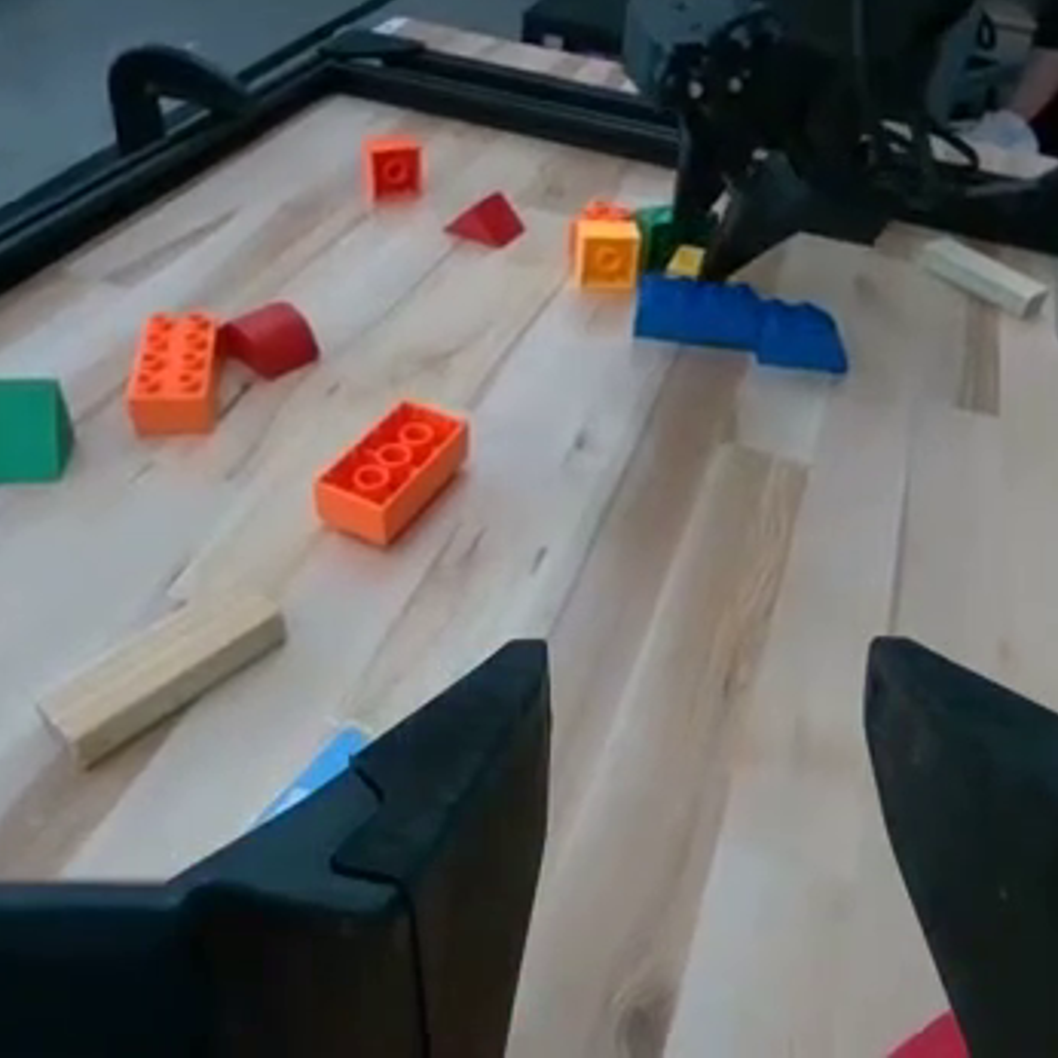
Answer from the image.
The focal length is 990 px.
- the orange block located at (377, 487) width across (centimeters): 4.0
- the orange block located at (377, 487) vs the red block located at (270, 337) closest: orange block
